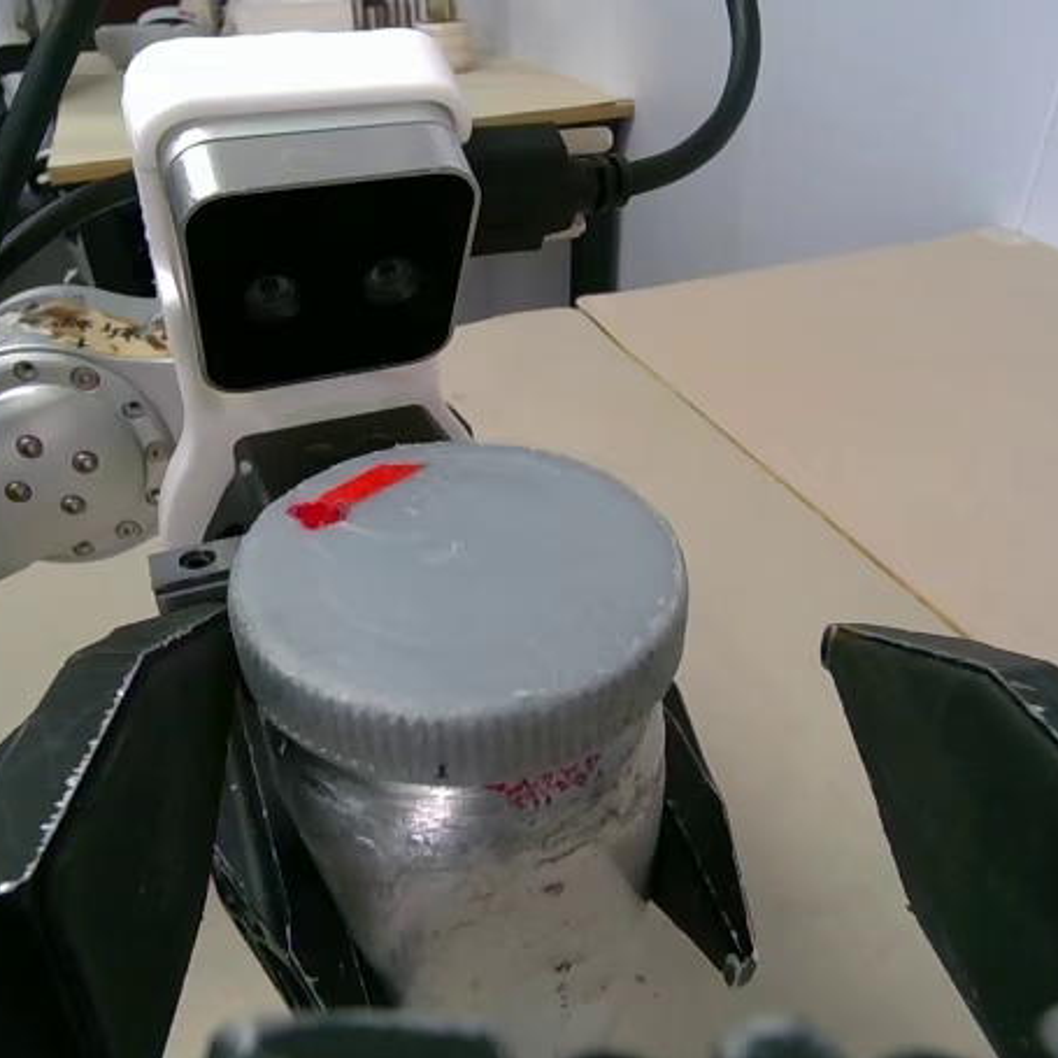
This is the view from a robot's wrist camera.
Q1. Would you say the round grey lid is wider than 30 mm? (yes/no)
A1. Yes

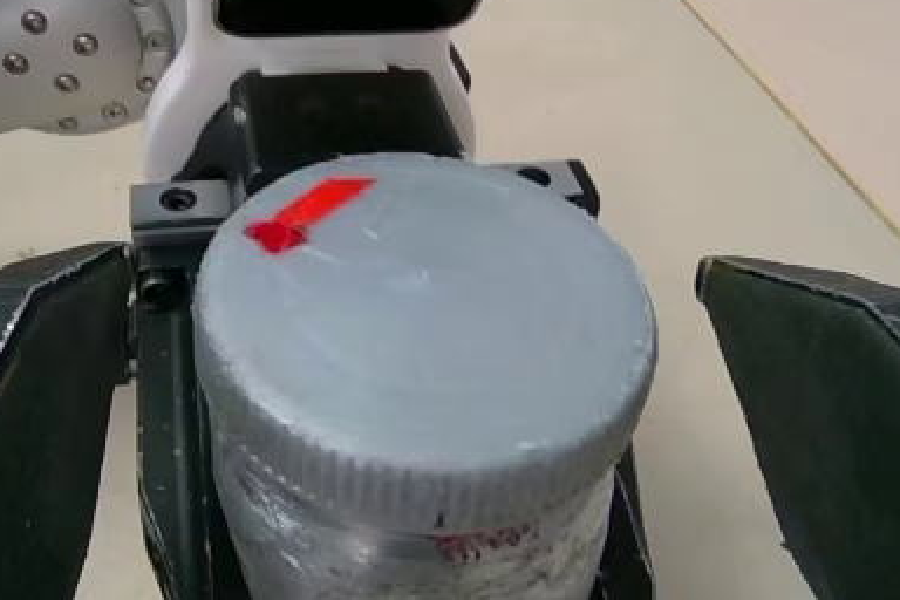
Q2. Would you say the grey ribbed lid is wider than 30 mm? (yes/no)
A2. Yes

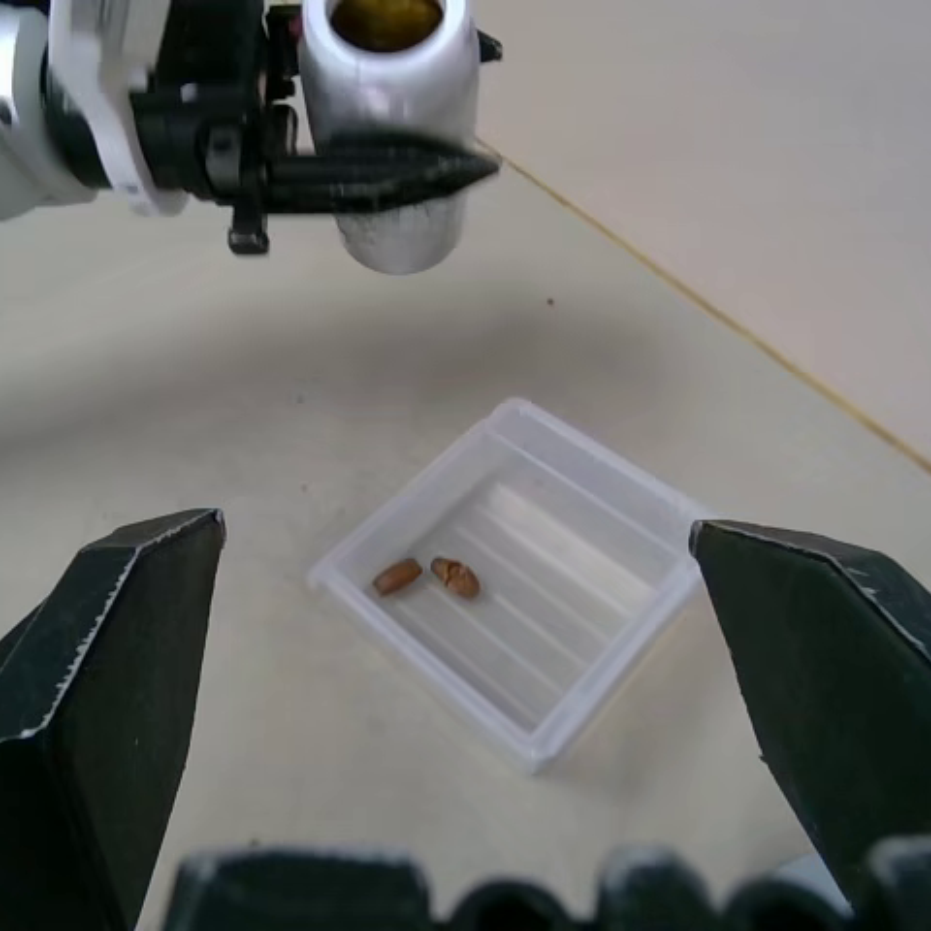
Q3. Would you say the shallow translucent white plastic box is wider than 80 mm? (yes/no)
A3. Yes

